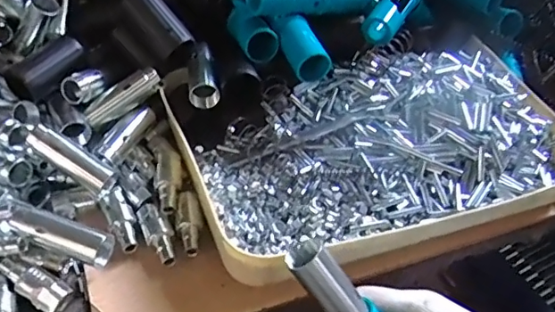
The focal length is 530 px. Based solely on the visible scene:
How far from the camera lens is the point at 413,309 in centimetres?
33.7

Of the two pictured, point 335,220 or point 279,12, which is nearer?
point 335,220

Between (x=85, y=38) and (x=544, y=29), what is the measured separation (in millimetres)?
462

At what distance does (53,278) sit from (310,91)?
0.258 metres

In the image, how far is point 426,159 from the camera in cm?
41.2

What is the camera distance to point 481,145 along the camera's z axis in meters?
0.411

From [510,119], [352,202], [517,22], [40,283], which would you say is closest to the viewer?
[40,283]

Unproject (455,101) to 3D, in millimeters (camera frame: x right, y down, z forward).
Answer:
(148, -46, 437)

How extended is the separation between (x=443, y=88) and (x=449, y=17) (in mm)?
134

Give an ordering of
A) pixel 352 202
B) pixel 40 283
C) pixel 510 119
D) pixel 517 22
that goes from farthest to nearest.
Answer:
pixel 517 22
pixel 510 119
pixel 352 202
pixel 40 283

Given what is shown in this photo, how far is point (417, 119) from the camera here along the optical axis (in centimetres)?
43.3

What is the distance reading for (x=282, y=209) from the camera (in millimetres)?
391

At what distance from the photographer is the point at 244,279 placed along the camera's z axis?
1.205 ft

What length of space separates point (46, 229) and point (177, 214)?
0.300 ft

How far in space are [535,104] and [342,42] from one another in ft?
0.601

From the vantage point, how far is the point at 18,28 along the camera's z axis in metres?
0.475

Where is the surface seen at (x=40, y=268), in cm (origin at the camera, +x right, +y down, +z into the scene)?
(-16.3, 7.7, 36.1)

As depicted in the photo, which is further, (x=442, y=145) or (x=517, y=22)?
(x=517, y=22)

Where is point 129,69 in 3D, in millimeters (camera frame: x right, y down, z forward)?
(-132, -77, 468)

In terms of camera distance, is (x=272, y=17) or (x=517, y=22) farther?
(x=517, y=22)

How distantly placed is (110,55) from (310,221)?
24.0 cm

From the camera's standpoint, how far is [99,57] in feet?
1.552

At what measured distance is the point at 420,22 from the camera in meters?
0.546
